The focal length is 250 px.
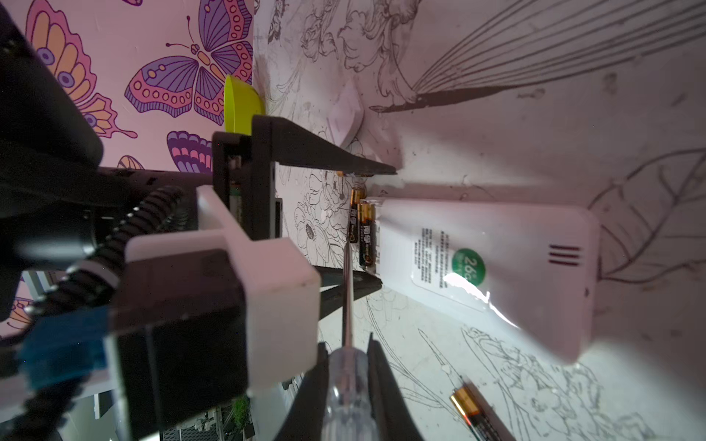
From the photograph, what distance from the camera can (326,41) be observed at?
23.2 cm

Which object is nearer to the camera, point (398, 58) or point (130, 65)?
point (398, 58)

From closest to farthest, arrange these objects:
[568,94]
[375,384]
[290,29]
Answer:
[375,384] → [568,94] → [290,29]

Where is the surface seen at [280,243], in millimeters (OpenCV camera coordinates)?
(-19, 8, 71)

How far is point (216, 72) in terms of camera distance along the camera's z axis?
50.0 cm

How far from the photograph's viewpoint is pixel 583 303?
0.262 ft

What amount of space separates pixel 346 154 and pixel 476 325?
0.102m

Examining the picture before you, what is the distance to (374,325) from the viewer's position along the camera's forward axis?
202 millimetres

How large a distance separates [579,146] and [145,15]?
0.610 metres

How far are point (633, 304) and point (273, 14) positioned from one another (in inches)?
17.33

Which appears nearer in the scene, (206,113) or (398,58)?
(398,58)

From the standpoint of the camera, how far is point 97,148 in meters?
0.117

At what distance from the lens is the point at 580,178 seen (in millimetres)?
90

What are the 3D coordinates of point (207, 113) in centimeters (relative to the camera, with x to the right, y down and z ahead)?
(-29.4, -19.9, 52.5)

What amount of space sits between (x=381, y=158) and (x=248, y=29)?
49.5 cm

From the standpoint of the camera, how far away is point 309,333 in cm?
6.4

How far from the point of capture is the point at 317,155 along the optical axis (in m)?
0.133

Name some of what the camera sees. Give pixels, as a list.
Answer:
- blue plug (61, 351)
- white bracket (267, 260)
